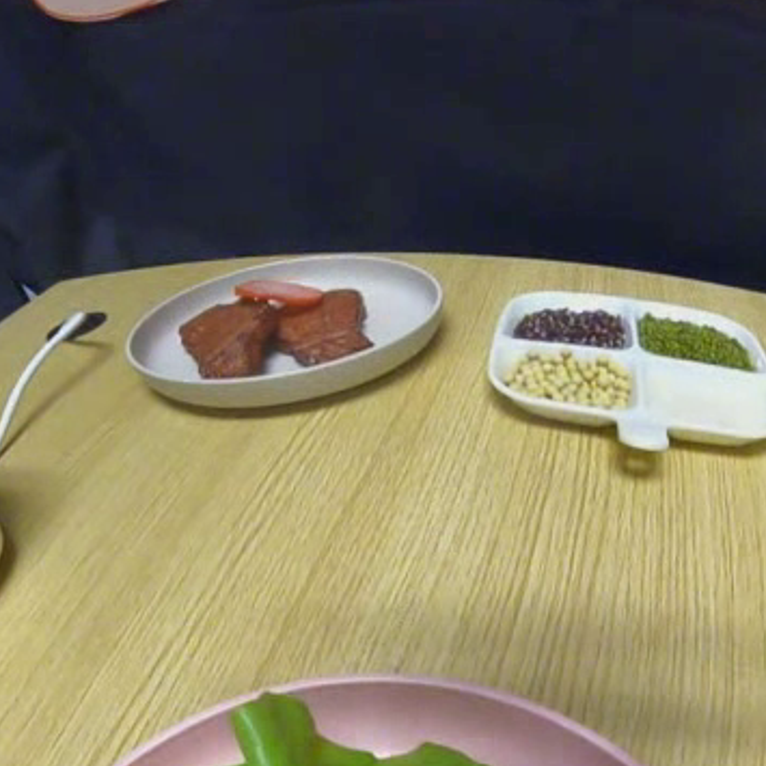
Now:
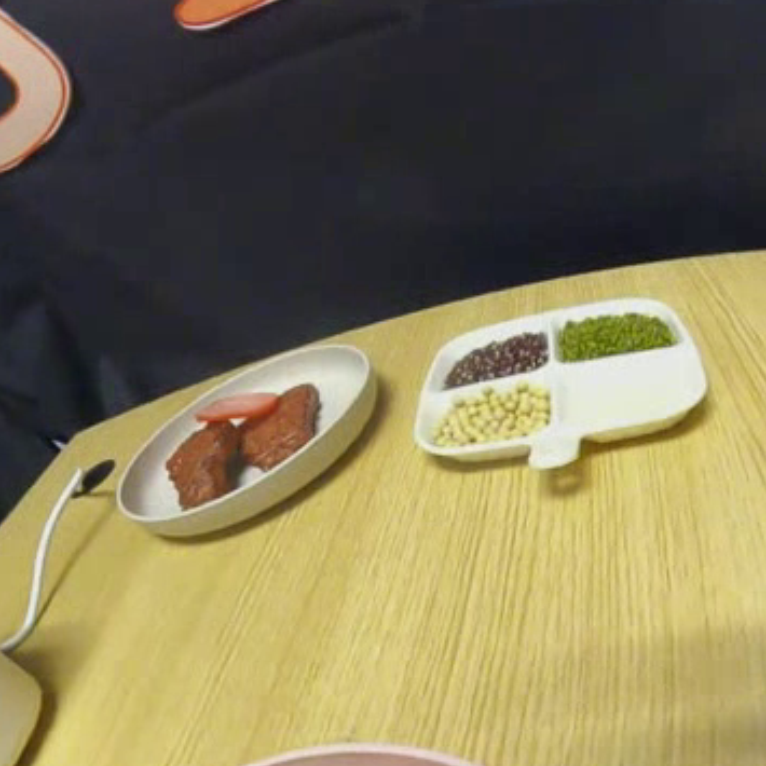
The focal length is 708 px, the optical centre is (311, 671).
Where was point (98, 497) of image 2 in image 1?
[84, 346]
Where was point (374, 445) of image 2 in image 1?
[426, 369]
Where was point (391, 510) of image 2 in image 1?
[448, 438]
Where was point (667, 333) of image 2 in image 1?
[748, 358]
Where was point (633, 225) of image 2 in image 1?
[713, 245]
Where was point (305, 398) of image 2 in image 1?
[351, 302]
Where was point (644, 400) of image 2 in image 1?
[724, 412]
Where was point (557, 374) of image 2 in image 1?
[639, 360]
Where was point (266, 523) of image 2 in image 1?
[298, 414]
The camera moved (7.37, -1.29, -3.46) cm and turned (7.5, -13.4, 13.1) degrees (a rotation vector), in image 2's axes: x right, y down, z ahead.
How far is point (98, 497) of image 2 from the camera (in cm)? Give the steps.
Same point in image 1: (84, 346)
Lens distortion: too large to triangulate
Estimated depth: about 59.1 cm
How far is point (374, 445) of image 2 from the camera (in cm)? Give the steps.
Same point in image 1: (426, 369)
Lens distortion: too large to triangulate
Estimated depth: about 40.7 cm
